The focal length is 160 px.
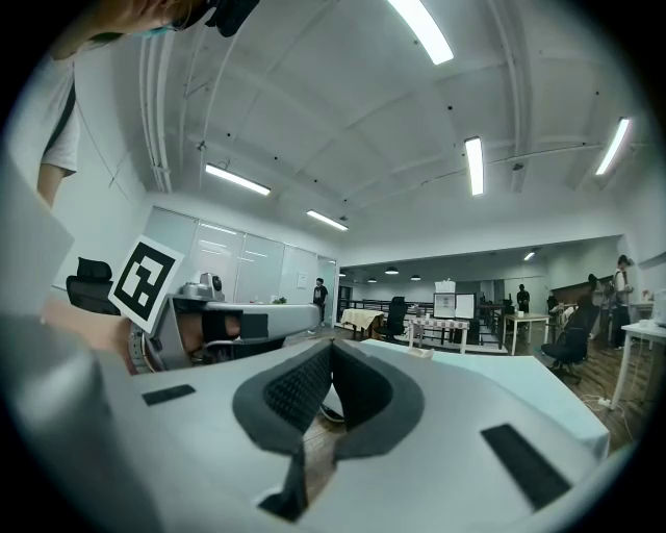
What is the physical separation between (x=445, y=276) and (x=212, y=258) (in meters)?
7.571

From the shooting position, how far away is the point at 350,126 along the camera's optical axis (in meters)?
2.105

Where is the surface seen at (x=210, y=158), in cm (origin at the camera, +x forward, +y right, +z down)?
(247.5, -258.5, -225.1)

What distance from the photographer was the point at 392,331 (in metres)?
2.942

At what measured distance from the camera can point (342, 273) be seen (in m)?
5.951

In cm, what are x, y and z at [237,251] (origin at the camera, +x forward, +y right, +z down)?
(328.8, -216.0, -29.3)

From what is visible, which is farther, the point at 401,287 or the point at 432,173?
the point at 401,287

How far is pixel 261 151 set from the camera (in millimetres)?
2607

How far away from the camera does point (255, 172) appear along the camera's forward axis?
3.051m

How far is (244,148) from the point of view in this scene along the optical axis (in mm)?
2453

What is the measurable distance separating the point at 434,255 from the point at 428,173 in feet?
6.169

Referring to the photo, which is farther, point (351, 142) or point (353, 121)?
point (351, 142)

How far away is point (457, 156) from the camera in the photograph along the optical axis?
2.122 m

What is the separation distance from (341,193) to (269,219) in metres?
2.038

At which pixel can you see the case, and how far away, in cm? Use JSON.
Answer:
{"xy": [421, 352], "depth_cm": 81.7}

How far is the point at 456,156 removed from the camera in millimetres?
2132

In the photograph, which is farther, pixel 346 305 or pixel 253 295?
pixel 346 305

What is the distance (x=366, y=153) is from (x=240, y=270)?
11.903ft
